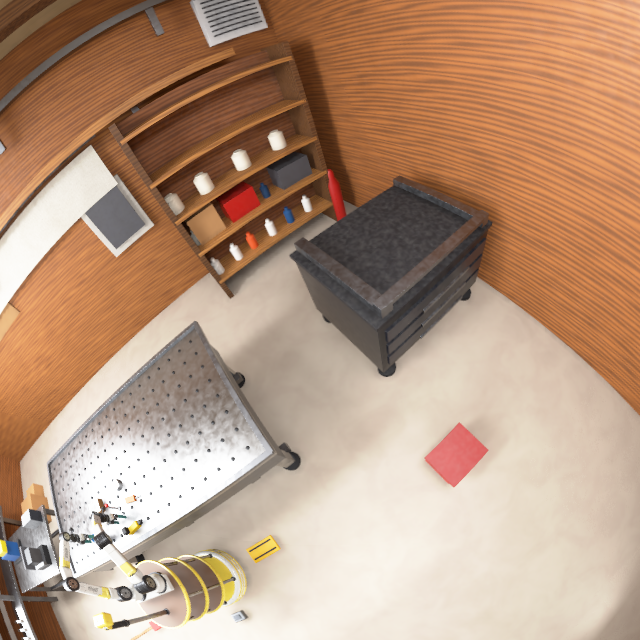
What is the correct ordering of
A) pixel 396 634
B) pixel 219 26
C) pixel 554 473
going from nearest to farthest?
pixel 396 634, pixel 554 473, pixel 219 26

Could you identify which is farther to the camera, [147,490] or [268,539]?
[268,539]

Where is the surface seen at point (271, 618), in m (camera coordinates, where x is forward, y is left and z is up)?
(1.531, 0.432, -2.660)

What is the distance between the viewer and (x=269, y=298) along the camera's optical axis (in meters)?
3.500

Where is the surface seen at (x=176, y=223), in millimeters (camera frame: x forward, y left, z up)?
(2604, 1487, 1000)

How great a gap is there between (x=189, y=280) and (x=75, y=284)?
68.05 inches

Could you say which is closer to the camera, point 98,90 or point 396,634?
point 396,634

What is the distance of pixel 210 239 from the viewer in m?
3.080

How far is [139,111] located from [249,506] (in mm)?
3946

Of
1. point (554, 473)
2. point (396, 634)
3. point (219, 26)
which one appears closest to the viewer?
point (396, 634)

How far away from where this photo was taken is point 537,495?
1613 millimetres

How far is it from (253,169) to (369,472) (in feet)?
10.474

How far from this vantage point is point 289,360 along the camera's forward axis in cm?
295.9

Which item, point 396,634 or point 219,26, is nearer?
point 396,634

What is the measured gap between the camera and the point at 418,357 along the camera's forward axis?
262.4 cm

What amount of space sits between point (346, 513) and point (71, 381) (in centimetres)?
455.0

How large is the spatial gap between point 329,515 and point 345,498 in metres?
0.207

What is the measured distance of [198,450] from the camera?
1.718 meters

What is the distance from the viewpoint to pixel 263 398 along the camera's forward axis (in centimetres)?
279.2

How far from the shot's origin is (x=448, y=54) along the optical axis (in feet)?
4.368

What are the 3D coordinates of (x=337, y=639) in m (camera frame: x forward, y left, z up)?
(1.327, -0.148, -2.707)

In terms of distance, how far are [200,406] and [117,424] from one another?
3.203 ft

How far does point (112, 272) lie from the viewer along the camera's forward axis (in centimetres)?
308.0
